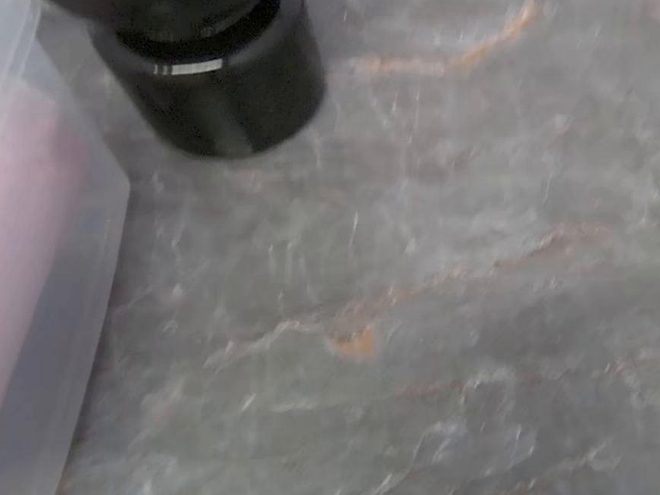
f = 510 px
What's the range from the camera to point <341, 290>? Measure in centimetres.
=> roughly 22.5 centimetres
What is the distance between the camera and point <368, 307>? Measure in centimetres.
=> roughly 21.9 centimetres
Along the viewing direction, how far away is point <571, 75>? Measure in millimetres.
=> roughly 259 millimetres
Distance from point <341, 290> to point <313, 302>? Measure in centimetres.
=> roughly 1.2 centimetres
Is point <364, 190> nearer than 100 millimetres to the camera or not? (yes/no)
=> no
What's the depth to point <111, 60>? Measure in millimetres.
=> roughly 242 millimetres
